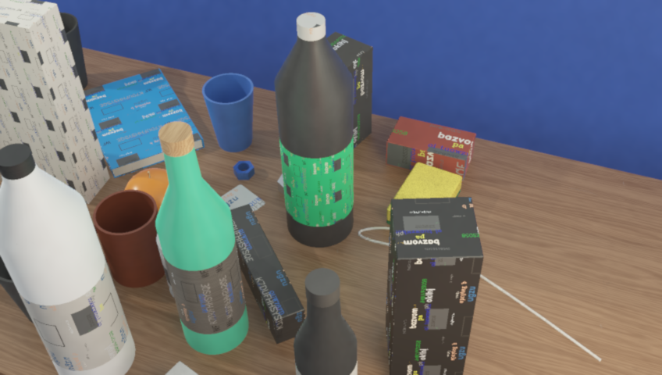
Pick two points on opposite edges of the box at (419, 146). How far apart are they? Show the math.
Physical size ≈ 11.6 cm
Edges: (389, 139), (471, 158)
Apparent size = √((471 − 389)² + (158 − 139)²) = 84 px
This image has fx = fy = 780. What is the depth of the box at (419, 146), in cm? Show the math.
Depth = focal length × physical size / apparent size = 780 × 11.6 / 84 = 107.7 cm
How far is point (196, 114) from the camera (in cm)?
120.2
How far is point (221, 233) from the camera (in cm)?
76.9
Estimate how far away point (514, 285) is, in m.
0.950
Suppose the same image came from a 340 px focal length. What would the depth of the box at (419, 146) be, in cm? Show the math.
Depth = focal length × physical size / apparent size = 340 × 11.6 / 84 = 47.0 cm
